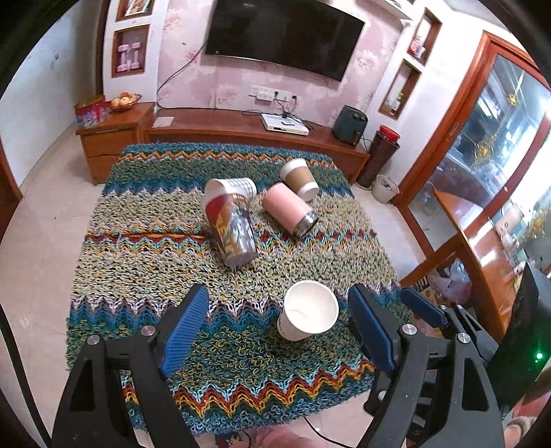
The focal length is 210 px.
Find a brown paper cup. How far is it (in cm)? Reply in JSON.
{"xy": [300, 179], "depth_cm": 48.1}
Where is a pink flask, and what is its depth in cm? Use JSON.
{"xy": [289, 210], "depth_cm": 40.6}
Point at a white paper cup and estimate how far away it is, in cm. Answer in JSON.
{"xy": [308, 310], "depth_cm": 27.5}
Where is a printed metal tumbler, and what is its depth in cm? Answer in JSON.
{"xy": [232, 227], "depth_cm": 33.0}
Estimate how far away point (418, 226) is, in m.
1.691
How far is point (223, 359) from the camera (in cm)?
26.6
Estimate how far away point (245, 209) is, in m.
0.352
